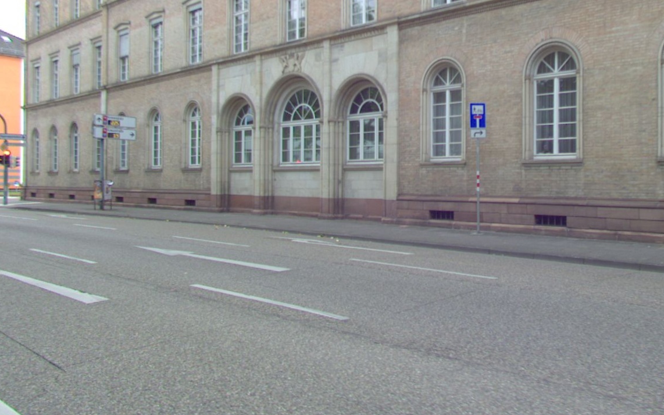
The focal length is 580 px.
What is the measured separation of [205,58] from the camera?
79.7 ft

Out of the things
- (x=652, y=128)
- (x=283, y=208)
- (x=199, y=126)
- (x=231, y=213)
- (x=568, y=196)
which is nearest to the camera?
(x=652, y=128)

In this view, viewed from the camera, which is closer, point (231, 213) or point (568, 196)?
point (568, 196)

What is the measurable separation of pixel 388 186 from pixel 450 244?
4.71 meters

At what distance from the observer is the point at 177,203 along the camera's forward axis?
1020 inches

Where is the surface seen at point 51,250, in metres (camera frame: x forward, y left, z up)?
(12.68, 5.64, -0.82)

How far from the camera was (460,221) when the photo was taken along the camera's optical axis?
1525 centimetres

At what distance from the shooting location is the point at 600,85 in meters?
12.4

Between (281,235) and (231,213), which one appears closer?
(281,235)

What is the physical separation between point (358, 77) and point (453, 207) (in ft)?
17.2

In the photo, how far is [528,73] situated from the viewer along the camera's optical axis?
13.7m

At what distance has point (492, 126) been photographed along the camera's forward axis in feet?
47.0

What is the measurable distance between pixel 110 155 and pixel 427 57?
66.5 ft

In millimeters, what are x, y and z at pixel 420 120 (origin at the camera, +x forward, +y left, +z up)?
(16213, -2538, 2406)

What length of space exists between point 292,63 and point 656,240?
43.1 feet

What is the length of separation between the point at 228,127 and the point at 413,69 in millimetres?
9798

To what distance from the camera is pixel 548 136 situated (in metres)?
14.1

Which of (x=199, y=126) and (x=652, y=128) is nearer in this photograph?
(x=652, y=128)

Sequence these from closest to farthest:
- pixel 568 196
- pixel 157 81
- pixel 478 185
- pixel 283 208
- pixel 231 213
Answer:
pixel 568 196, pixel 478 185, pixel 283 208, pixel 231 213, pixel 157 81

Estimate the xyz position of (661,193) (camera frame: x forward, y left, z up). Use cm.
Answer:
(1156, -698, 27)

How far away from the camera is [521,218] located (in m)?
13.9

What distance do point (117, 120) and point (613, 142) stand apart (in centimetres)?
2225

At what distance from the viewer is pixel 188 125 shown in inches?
1010
